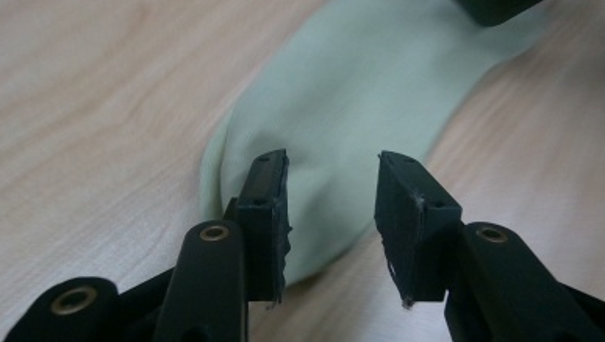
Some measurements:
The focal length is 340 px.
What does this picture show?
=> It shows an open dark gripper in front of a pale green, sock-like piece of fabric on a light wooden surface.
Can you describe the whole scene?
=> A soft, pale green piece of fabric that looks like a sock lies on a light wood-grain surface. Two dark gripper fingers with worn pads reach in from the bottom of the view, and part of another dark object shows at the top right.
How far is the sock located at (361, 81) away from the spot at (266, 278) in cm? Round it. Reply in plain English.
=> About 11 cm, straight-line.
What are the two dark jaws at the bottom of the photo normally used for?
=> Gripping and picking things up
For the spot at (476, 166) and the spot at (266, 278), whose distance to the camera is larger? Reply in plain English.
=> It would be the spot at (476, 166).
